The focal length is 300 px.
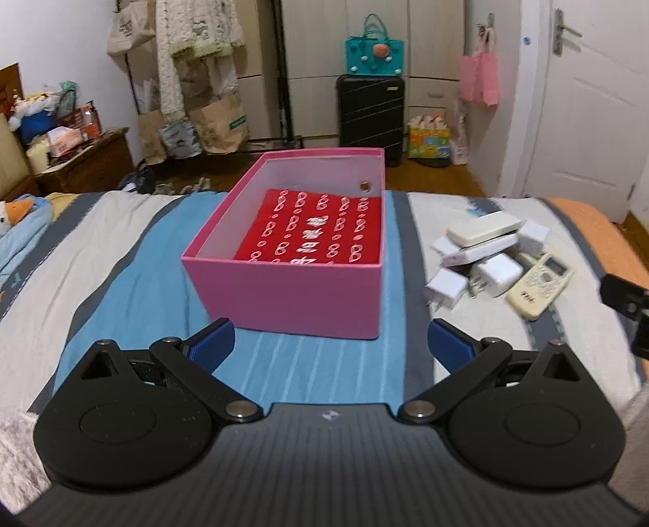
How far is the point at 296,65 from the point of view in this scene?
4.835ft

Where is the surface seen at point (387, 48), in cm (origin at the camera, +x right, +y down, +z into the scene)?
(30.2, -100.7, 124.3)

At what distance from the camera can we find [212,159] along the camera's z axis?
6.321ft

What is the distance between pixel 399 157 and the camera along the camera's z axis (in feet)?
5.45

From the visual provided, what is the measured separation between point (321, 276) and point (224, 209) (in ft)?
0.63

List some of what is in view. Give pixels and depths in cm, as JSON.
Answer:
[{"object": "cream TCL remote", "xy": [542, 285], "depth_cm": 32.9}, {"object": "wooden nightstand", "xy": [81, 161], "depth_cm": 86.1}, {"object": "open pink box", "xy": [300, 295], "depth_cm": 29.0}]

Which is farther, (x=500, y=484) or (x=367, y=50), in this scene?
(x=367, y=50)

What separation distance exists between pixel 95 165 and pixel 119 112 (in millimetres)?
671

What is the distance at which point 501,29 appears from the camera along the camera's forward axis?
94.1 cm

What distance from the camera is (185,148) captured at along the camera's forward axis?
1.53m

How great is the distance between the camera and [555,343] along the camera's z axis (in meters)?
0.08

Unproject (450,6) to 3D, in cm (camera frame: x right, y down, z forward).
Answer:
(70.9, -140.6, 120.1)

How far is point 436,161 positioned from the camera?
5.635 ft

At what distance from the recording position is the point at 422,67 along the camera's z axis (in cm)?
147.5

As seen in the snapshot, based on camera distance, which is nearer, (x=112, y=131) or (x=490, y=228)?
(x=490, y=228)

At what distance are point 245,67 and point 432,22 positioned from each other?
113.9cm

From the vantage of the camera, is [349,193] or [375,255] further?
[349,193]

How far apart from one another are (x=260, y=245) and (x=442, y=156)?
1.64 m
